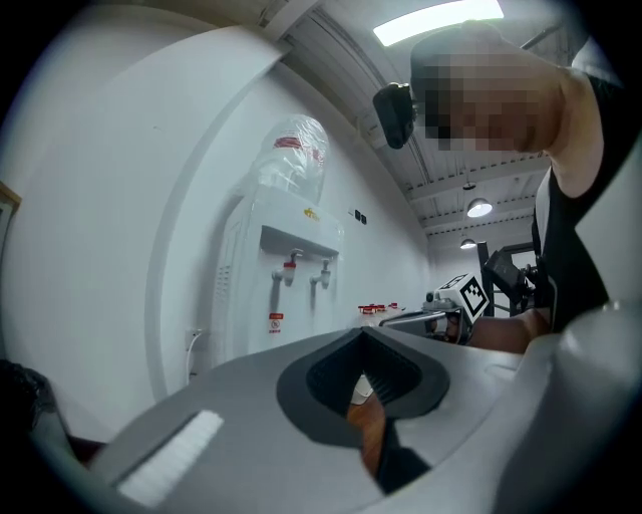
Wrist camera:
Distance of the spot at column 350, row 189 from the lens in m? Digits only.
1.46

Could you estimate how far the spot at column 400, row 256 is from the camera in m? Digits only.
2.36

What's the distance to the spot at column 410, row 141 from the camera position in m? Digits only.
2.01

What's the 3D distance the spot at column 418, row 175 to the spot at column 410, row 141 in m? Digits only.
1.01

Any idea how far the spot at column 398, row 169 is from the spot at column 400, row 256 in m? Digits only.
1.88

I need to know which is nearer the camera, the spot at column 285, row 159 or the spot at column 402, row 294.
spot at column 285, row 159

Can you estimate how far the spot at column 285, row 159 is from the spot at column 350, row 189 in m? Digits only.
1.19

